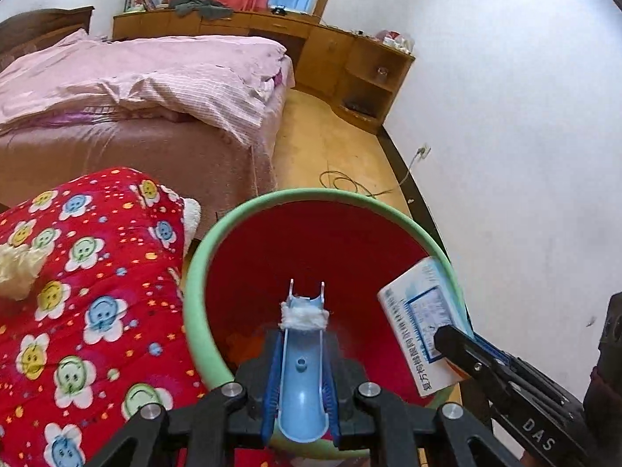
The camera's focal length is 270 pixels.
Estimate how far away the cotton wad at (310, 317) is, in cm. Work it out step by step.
Actual size: about 2.1 cm
Opposite edges: (281, 316), (328, 318)
Size in pixels = sqrt((328 - 281)^2 + (318 - 316)^2) = 47 px
Distance from the camera = focal length * actual size / size in pixels = 270 * 2.1 / 47 = 12.1 cm
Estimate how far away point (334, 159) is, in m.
1.586
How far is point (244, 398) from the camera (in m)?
0.075
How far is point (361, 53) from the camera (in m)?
1.788
